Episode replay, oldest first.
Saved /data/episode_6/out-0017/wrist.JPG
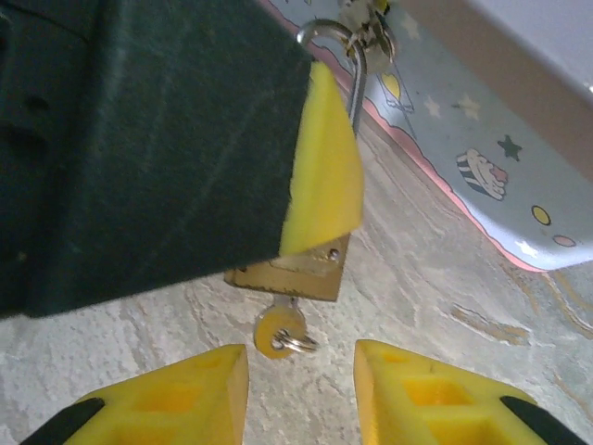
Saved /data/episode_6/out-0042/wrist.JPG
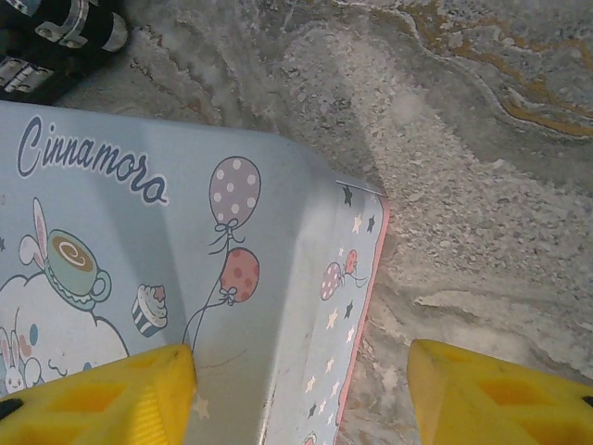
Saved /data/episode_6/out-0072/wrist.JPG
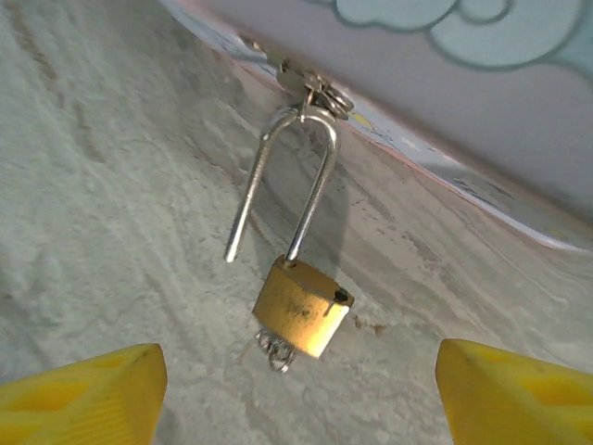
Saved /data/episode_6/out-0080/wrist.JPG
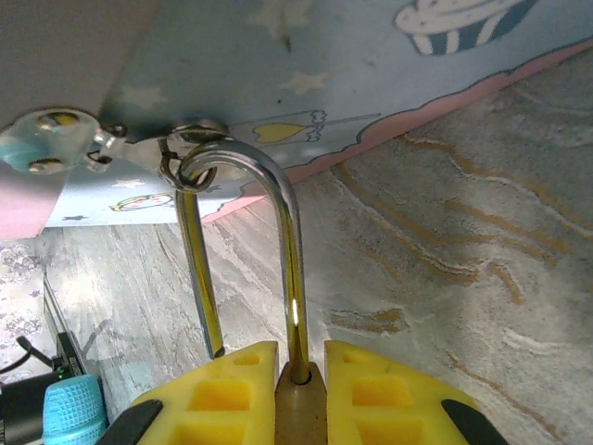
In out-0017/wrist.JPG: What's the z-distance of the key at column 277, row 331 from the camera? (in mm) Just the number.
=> 95
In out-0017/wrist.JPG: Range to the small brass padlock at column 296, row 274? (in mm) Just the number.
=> 88
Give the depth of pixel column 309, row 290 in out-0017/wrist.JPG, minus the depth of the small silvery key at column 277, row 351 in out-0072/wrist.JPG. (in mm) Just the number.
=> -51
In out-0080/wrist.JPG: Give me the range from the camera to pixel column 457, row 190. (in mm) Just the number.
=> 72
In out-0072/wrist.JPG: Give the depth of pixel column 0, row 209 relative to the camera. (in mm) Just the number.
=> 195
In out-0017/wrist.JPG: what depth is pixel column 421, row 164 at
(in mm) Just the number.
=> 132
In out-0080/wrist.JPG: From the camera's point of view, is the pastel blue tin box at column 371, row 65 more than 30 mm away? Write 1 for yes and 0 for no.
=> 1
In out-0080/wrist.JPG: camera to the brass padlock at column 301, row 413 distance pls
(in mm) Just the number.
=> 70
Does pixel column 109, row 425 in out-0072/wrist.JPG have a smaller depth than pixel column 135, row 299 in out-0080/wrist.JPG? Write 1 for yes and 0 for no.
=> 1
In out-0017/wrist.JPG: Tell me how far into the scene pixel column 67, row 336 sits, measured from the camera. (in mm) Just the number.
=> 139
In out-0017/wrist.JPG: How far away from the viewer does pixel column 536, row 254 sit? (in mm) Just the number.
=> 108
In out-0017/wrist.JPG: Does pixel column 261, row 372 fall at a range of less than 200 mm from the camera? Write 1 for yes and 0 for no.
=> 1
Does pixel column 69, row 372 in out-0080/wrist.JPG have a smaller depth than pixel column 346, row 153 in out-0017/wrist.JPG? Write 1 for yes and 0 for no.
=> 0
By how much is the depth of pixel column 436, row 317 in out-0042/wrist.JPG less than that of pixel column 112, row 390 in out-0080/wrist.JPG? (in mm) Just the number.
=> 158
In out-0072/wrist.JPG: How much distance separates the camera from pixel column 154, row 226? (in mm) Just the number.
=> 162
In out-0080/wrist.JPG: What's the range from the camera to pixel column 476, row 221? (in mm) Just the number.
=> 69
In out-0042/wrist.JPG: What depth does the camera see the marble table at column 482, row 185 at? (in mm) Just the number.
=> 127
